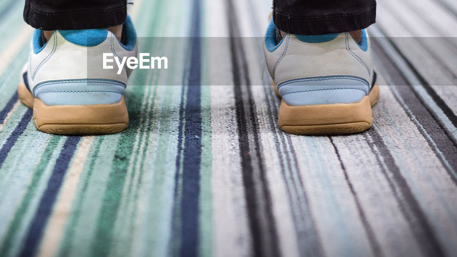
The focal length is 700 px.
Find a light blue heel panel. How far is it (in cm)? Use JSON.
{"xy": [79, 92], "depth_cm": 58.0}
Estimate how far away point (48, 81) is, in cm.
58.4
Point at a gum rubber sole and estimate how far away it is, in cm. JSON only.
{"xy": [75, 116], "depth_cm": 58.3}
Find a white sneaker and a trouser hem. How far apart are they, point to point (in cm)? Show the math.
White sneaker: pixel (78, 80), depth ≈ 57.8 cm
Trouser hem: pixel (324, 22), depth ≈ 56.3 cm
Difference across the image ≈ 20.7 cm
Depth difference = 57.8 − 56.3 = 1.5 cm
Total distance = √(difference across the image² + depth difference²) = √(20.7² + 1.5²) = 20.8 cm
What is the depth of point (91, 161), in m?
0.55
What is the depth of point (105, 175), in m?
0.54
